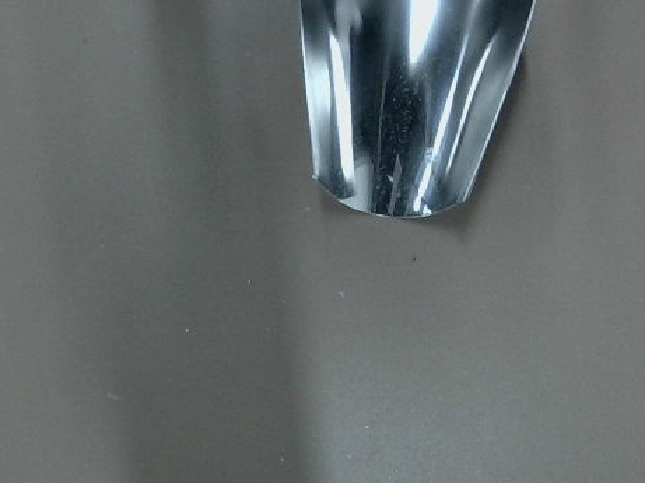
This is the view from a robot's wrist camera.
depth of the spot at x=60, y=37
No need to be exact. approx. 309 mm
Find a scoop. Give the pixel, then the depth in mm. x=416, y=58, 278 mm
